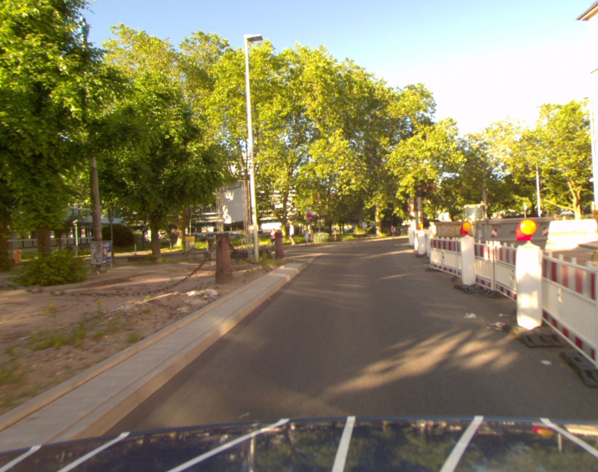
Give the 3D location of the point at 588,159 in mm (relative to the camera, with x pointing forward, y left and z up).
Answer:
(36133, -31141, 8131)

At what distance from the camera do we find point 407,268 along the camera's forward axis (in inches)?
529

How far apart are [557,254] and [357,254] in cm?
985

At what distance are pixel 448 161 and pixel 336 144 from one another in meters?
10.3

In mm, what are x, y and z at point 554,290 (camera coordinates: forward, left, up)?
(4264, -3181, -681)

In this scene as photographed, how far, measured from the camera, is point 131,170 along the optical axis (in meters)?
18.4

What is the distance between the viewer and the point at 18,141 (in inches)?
449

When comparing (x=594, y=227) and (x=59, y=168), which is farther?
(x=59, y=168)

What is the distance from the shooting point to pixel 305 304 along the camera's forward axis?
8.31 meters

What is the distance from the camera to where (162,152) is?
18725 millimetres

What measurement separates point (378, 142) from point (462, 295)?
30.2m

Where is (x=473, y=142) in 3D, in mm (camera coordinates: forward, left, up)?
(42268, -21049, 11184)

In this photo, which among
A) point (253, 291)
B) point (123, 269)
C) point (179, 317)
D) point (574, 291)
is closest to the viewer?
point (574, 291)

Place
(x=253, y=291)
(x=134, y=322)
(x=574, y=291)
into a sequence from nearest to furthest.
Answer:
1. (x=574, y=291)
2. (x=134, y=322)
3. (x=253, y=291)

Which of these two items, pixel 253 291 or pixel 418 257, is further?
pixel 418 257

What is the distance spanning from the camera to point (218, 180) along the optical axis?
18673 mm

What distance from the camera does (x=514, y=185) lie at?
44648mm

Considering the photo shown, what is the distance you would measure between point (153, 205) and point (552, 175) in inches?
1785

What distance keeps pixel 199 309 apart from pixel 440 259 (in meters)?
6.73

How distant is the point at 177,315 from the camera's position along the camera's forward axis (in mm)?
7230

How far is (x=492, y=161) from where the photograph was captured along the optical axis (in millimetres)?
35592

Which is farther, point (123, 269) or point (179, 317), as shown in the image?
point (123, 269)

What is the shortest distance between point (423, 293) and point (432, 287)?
2.52 ft
